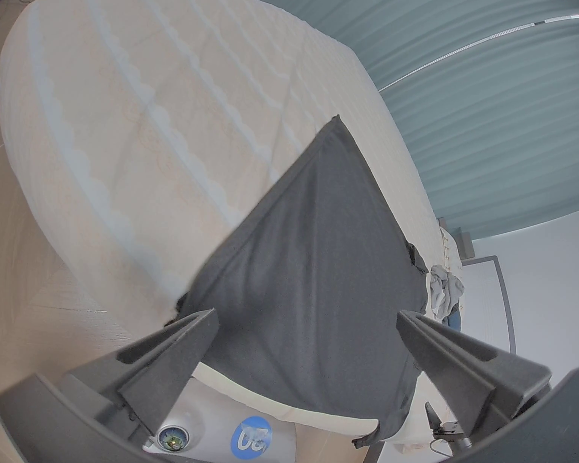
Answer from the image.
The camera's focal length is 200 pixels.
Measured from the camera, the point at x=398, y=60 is 976 millimeters away.
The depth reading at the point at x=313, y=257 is 225 millimeters.
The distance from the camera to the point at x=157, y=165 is 133 millimeters.
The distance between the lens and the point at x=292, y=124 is 262 millimeters.
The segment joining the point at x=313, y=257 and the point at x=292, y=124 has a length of 191 millimeters.
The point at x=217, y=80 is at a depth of 183 millimeters.
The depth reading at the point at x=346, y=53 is 738 millimeters.
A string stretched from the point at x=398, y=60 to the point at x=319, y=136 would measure 1468 millimeters.
